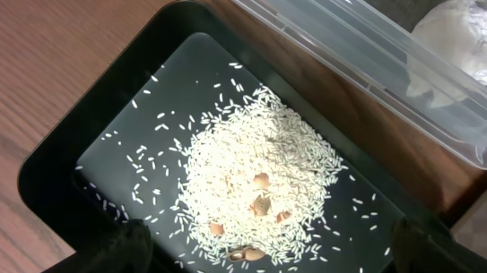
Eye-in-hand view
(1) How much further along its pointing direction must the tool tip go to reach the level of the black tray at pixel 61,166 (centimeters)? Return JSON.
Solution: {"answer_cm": 12.5}
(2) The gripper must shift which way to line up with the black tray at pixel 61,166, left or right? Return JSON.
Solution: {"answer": "left"}
